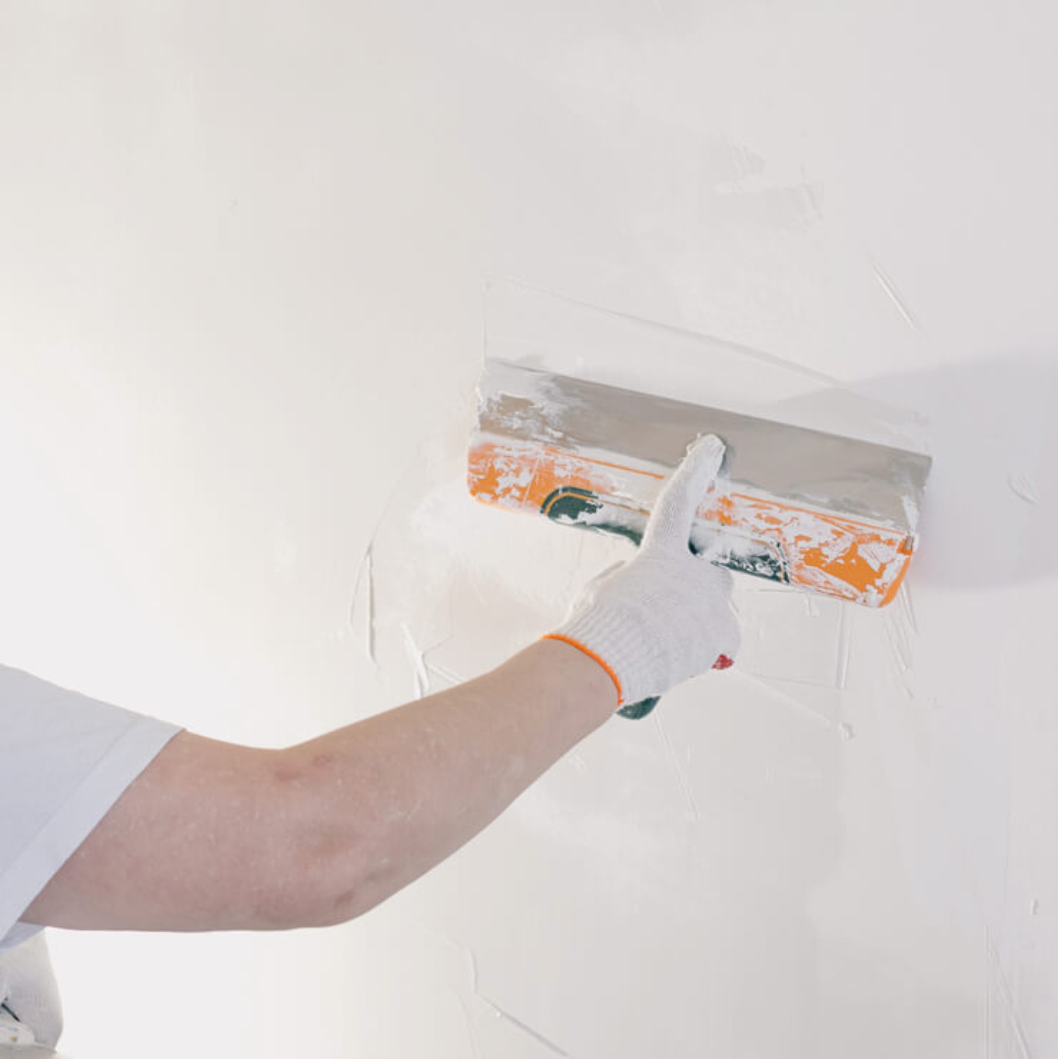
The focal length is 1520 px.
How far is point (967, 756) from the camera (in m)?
0.989
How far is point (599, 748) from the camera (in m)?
1.202
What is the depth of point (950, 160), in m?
0.910
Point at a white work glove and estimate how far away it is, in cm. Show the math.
Position in the image: (659, 595)
Opposite edges: (622, 703), (714, 435)
Span in the image = sqrt((714 - 622)^2 + (703 - 435)^2) = 283 px
Actual span: about 18.4 cm
Depth = focal length * actual span / span in the image = 1520 * 18.4 / 283 = 98.8 cm
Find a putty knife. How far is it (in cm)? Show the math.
Position in the image: (747, 508)
Opposite edges: (476, 426), (914, 533)
Span in the image = sqrt((914 - 476)^2 + (533 - 426)^2) = 451 px
Actual span: about 30.2 cm
Depth = focal length * actual span / span in the image = 1520 * 30.2 / 451 = 101.8 cm
